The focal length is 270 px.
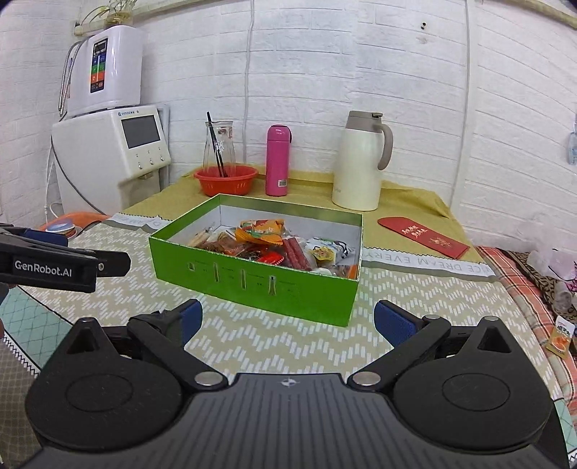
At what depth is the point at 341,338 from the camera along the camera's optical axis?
281 mm

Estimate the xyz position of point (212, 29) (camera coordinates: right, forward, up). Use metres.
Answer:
(-0.245, 0.653, 0.657)

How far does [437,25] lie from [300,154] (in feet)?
2.010

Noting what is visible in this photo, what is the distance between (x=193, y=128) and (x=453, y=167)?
2.754 ft

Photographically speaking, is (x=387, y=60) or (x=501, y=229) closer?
(x=387, y=60)

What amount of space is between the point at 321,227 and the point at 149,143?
62.7cm

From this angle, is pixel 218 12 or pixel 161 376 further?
pixel 218 12

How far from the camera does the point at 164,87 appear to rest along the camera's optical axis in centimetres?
76.0

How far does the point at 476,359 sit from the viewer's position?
54 mm

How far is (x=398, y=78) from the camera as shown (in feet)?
2.047

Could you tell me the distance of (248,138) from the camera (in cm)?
79.0

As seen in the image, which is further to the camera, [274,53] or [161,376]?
[274,53]

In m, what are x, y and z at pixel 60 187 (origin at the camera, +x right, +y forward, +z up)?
(-0.873, 0.735, 0.178)

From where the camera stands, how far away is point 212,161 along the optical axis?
698mm

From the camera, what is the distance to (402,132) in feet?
2.257

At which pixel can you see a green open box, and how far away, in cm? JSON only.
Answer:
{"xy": [252, 280], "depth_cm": 30.3}

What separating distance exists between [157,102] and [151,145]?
0.187m

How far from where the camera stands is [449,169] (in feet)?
2.273
